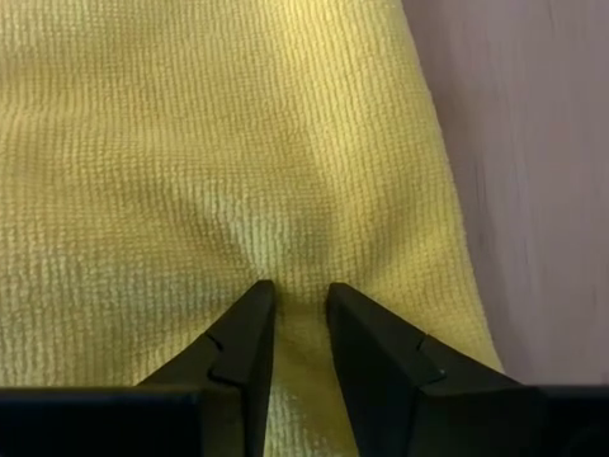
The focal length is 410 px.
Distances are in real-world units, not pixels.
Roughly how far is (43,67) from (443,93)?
109 mm

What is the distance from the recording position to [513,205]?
107 millimetres

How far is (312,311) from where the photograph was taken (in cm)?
10.6

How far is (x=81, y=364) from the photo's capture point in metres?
0.09

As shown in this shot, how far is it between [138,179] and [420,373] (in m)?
0.08

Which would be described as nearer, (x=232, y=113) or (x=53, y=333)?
(x=53, y=333)

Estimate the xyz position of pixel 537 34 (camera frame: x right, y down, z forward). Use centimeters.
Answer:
(6.3, -5.3, 11.7)

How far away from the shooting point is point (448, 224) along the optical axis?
0.11 metres

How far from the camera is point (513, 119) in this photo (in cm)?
11.1

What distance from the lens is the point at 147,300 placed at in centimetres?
9.8

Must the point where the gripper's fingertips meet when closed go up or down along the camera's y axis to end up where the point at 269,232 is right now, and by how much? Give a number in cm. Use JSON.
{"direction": "up", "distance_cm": 1.9}

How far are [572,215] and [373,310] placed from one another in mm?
59

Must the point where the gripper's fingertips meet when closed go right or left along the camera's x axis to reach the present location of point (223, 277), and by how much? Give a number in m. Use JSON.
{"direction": "left", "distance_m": 0.021}

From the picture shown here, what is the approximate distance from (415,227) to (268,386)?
2.15 inches

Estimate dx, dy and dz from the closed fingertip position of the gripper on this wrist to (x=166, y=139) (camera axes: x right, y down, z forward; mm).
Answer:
(-38, -45, 0)

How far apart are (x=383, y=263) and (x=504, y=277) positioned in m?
0.03

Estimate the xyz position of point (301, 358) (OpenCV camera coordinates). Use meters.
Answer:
(-0.001, 0.033, 0.103)

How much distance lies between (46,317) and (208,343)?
0.168 feet

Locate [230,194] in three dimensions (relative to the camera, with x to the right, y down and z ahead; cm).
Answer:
(-1.9, -0.9, 10.5)

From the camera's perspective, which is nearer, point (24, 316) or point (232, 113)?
point (24, 316)

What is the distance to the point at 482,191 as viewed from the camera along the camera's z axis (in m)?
0.11

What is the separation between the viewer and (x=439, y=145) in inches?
4.28

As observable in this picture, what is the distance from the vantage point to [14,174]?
3.80 inches

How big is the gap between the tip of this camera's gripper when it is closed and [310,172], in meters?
0.04
